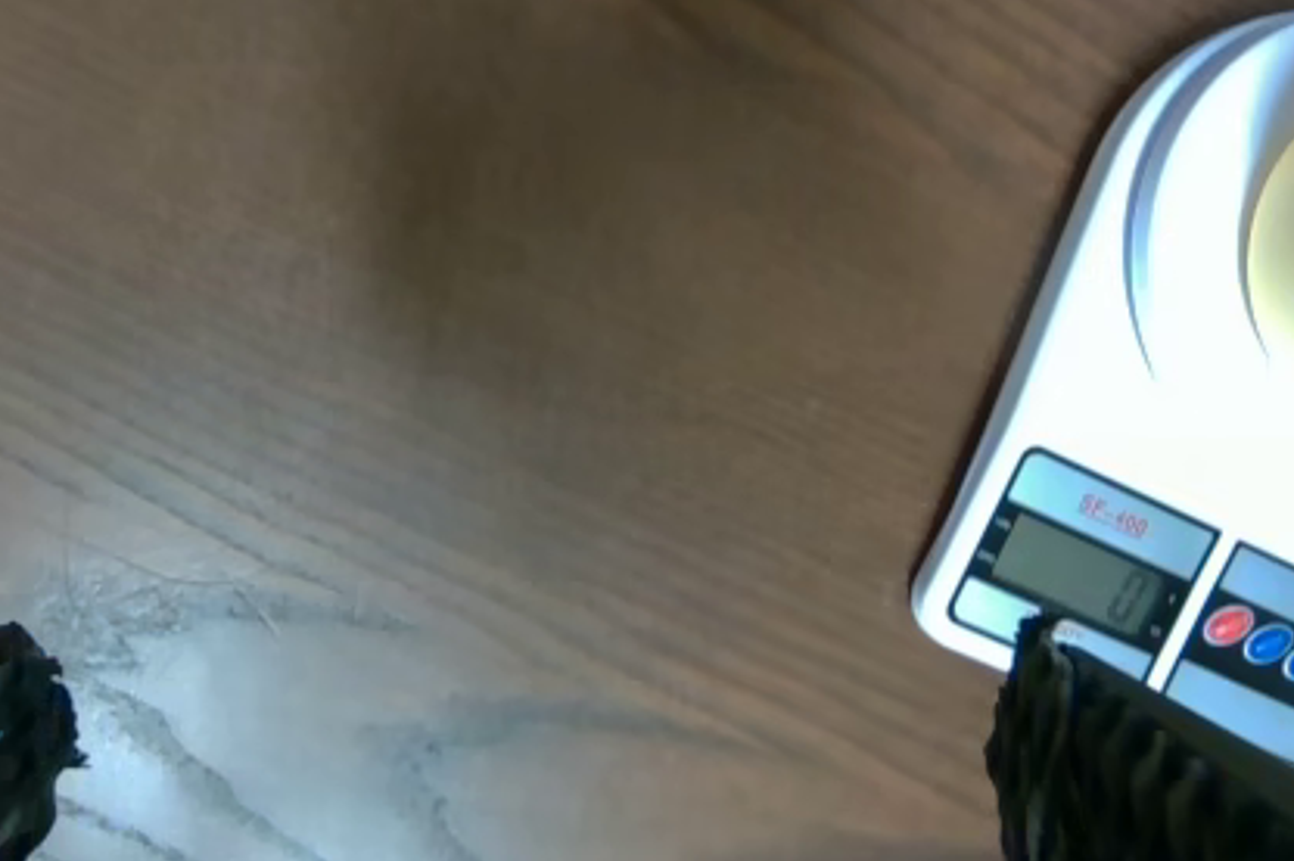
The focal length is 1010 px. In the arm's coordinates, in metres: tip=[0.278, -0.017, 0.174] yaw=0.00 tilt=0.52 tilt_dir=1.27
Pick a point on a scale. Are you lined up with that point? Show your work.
Scale: pixel (1205, 511)
Going straight down, the gripper lands at: (419, 497)
Error right in the image ≈ 0.224 m
Error up in the image ≈ -0.002 m
Image right, in the arm's axes = (cos(yaw), sin(yaw)) = (cos(0.00), sin(0.00)) = (1.000, 0.000)
Image up, in the arm's axes = (-sin(yaw), cos(yaw)) = (0.000, 1.000)
Move = error right × image right + error up × image up = 0.224 × (1.000, 0.000) + (-0.002) × (0.000, 1.000) = (0.224, -0.002) m
New position = tip + move = (0.278, -0.017) + (0.224, -0.002) = (0.502, -0.019) m
Distance to move = √(0.224² + (-0.002)²) = 0.224 m
Lined up (within 0.02 m)? 0.224 ≥ 0.02, so no
